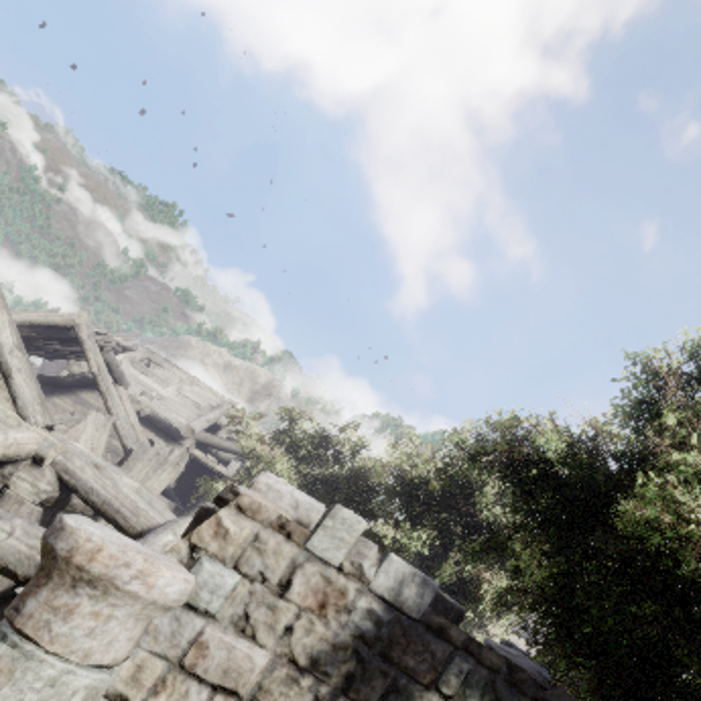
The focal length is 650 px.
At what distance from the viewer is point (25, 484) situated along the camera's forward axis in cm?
903

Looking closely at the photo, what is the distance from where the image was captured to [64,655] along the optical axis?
2.37 m

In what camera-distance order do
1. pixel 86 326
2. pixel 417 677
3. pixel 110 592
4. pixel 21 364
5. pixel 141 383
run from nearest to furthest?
pixel 110 592, pixel 417 677, pixel 21 364, pixel 86 326, pixel 141 383

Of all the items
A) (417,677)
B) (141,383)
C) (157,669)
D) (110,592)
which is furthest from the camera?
(141,383)

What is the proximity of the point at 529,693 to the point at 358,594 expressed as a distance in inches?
69.9

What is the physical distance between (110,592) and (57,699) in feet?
1.39

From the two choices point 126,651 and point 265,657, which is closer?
point 126,651

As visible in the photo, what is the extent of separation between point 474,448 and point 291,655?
3.71 metres

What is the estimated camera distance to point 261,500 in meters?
5.42

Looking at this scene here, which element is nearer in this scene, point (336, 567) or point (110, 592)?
point (110, 592)

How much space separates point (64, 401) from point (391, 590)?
20.5 metres

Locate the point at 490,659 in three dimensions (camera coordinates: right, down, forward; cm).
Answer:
(122, 270, 518)

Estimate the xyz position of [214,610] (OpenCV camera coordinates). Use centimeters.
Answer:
(-104, 204, 488)

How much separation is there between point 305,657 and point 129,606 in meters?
2.92

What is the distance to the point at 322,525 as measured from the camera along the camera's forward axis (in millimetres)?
5268

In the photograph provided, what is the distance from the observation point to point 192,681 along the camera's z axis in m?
4.75

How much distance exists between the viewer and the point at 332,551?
521cm

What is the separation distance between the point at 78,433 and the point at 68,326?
5605 millimetres

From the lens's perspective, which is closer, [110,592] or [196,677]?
[110,592]

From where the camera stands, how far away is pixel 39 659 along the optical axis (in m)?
2.35

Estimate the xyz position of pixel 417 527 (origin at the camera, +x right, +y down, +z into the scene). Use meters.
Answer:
(1.94, 5.11, 17.79)

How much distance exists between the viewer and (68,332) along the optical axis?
1974cm

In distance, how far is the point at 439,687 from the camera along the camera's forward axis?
5.01 m
